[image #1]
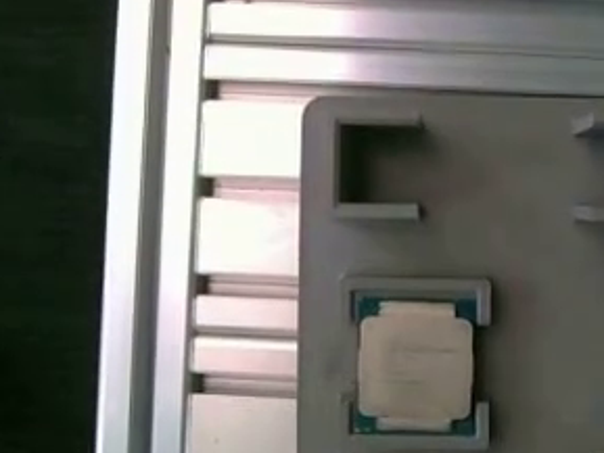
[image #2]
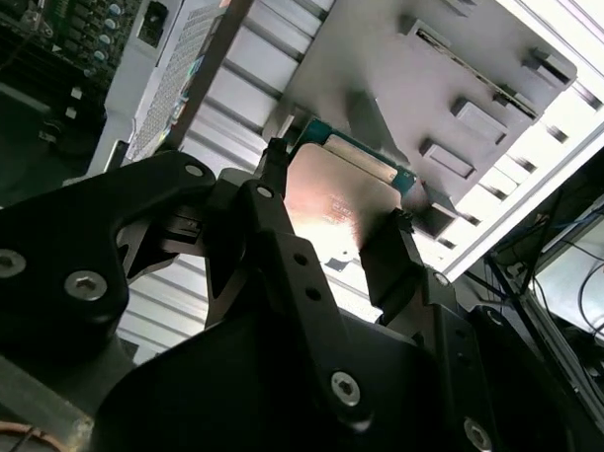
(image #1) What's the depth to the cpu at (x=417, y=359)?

32 cm

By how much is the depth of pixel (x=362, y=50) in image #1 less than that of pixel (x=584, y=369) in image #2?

80 cm

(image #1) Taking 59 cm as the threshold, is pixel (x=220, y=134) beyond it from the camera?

no

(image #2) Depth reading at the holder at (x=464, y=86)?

35 cm

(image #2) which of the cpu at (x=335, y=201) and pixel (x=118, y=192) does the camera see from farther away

the cpu at (x=335, y=201)

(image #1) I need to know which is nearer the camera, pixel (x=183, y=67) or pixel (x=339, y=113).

pixel (x=339, y=113)

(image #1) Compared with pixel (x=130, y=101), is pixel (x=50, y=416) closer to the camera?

no

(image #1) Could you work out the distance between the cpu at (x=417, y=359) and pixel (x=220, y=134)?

12 cm

